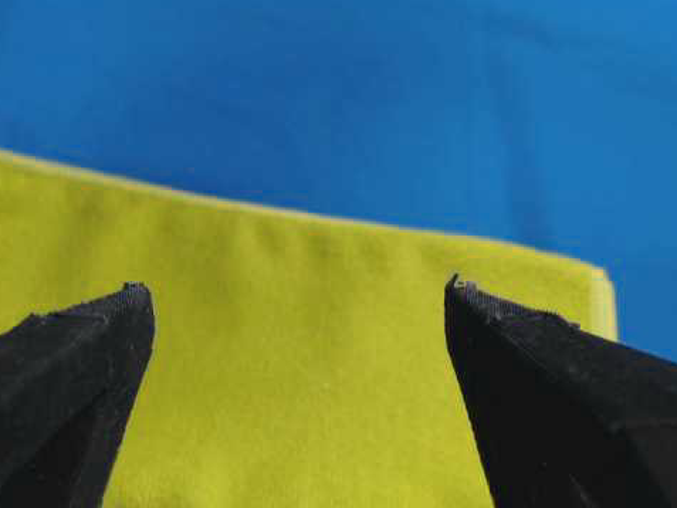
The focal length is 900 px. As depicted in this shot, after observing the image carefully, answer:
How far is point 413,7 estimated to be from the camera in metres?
0.50

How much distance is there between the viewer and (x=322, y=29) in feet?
1.58

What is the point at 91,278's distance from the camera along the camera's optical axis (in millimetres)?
365

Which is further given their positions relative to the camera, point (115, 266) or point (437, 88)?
point (437, 88)

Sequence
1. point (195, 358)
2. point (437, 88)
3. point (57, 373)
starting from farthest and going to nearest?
point (437, 88)
point (195, 358)
point (57, 373)

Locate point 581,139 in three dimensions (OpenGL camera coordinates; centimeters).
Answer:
(11.7, 5.5, -44.4)

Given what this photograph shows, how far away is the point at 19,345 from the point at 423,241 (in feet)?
0.89

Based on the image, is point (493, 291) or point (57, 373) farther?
point (493, 291)

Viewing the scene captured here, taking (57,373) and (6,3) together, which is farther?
(6,3)

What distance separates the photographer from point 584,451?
10.3cm

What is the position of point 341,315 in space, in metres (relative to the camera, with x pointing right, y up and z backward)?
(0.001, -0.025, -0.359)

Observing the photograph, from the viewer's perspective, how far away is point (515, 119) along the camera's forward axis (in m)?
0.45

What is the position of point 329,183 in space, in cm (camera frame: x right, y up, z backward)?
(-0.4, 3.2, -41.2)

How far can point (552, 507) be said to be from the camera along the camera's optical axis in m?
0.13

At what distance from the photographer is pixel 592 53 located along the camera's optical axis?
48.6 cm

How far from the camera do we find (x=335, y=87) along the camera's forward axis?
17.85 inches

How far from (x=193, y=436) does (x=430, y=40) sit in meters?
0.26

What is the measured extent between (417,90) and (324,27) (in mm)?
66

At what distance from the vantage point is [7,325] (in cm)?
35.0

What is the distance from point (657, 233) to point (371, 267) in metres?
0.14

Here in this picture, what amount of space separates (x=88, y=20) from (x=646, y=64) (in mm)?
294

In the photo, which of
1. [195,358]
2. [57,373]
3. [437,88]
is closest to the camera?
[57,373]

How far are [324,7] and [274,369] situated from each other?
0.23 metres
